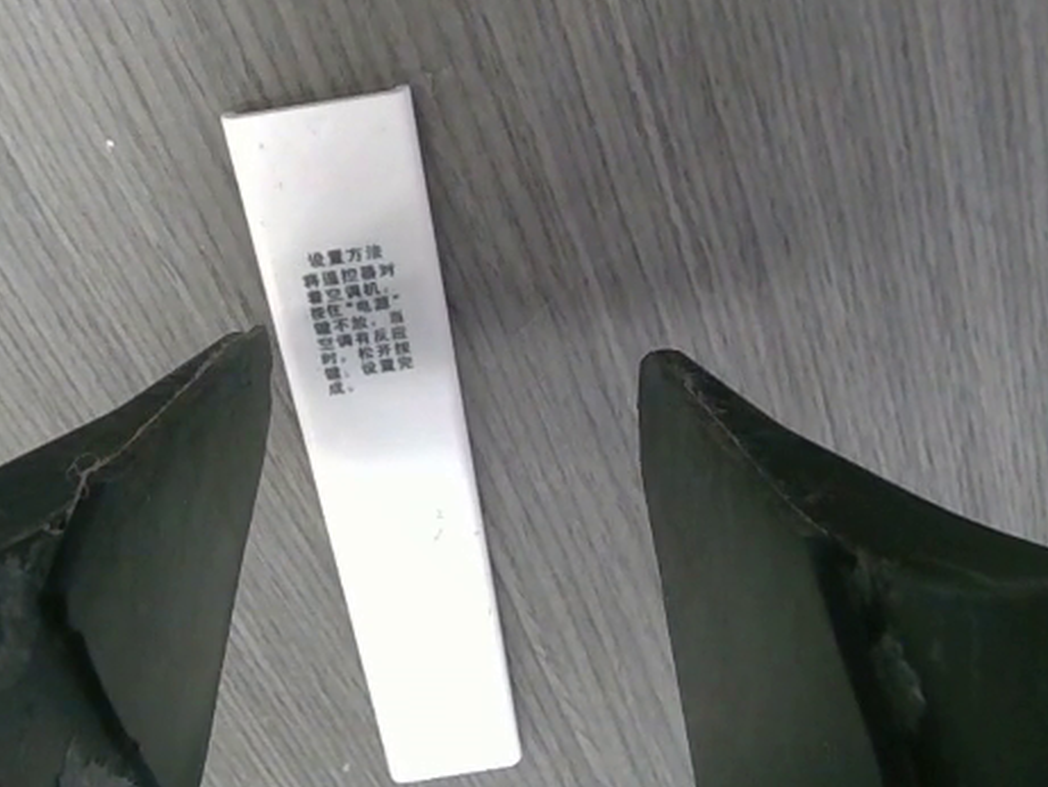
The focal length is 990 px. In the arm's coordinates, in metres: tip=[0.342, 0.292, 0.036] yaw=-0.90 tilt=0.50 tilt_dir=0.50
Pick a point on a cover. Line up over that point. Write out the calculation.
Cover: at (378, 385)
Spot straight below the gripper: (441, 310)
Error right in the image ≈ -0.011 m
Error up in the image ≈ -0.014 m
Image right, in the arm's axes = (cos(yaw), sin(yaw)) = (cos(-0.90), sin(-0.90)) = (0.622, -0.783)
Image up, in the arm's axes = (-sin(yaw), cos(yaw)) = (0.783, 0.622)
Move = error right × image right + error up × image up = -0.011 × (0.622, -0.783) + (-0.014) × (0.783, 0.622) = (-0.018, 0.000) m
Goal = tip + move = (0.342, 0.292) + (-0.018, 0.000) = (0.324, 0.292) m
Distance to move = √((-0.018)² + 0.000²) = 0.018 m
Already lined up (within 0.02 m)? 0.018 < 0.02, so yes
